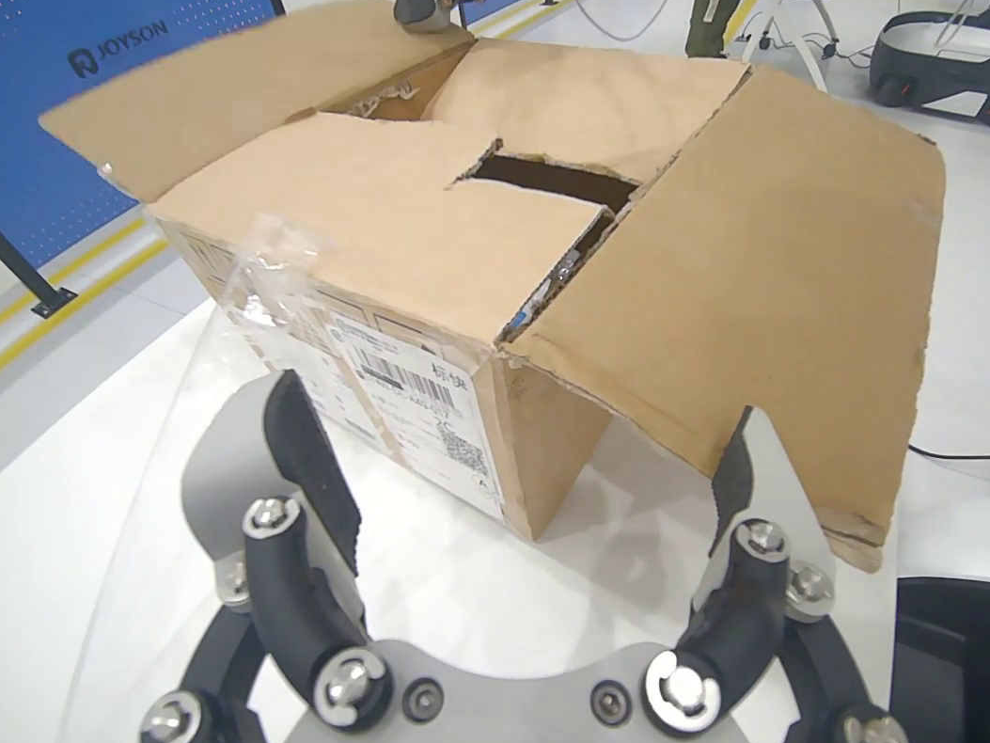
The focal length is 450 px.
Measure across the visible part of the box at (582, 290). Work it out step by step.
True size ≈ 35.6 cm
Endpoints: (152, 214), (924, 351)
Size in pixels = √((924 − 152)² + (351 − 214)²) = 784 px
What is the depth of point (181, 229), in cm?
21.6
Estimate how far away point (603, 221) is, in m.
0.17
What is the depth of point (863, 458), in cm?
13.7
